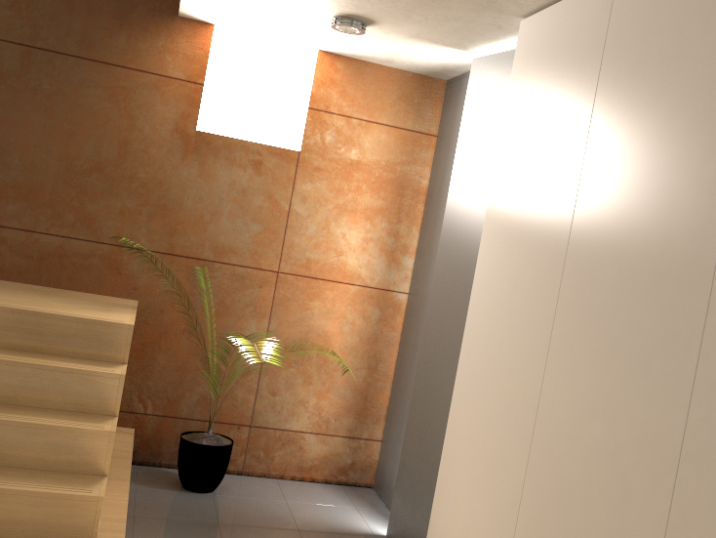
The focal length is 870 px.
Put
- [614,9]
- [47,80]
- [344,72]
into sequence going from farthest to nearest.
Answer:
1. [344,72]
2. [47,80]
3. [614,9]

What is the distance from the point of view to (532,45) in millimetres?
3451

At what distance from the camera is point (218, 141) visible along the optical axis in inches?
195

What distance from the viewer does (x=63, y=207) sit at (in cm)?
479

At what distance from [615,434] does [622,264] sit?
0.49m

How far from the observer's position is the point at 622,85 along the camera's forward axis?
2.69 meters

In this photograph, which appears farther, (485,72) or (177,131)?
(177,131)

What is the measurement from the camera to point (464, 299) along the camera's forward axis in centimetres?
412

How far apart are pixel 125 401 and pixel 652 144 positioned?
11.4 feet

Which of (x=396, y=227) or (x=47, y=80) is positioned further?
(x=396, y=227)

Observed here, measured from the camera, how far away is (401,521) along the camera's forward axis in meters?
4.36

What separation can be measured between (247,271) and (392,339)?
3.19 ft

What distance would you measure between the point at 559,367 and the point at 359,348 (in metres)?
2.52

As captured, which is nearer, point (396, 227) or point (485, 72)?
point (485, 72)

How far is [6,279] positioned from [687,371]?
12.4 feet

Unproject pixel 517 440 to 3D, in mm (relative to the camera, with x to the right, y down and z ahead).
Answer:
(556, 598, 2996)

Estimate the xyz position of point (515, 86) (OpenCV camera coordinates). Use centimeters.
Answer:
(65, -76, 355)

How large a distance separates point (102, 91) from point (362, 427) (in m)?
2.44

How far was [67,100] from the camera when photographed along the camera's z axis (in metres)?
4.75

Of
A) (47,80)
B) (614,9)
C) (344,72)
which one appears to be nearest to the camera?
(614,9)

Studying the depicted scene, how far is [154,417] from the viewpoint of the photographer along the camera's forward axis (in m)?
4.98

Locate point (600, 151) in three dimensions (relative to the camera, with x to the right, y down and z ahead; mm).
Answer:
(782, -378, 2757)

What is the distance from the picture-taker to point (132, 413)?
4951 mm
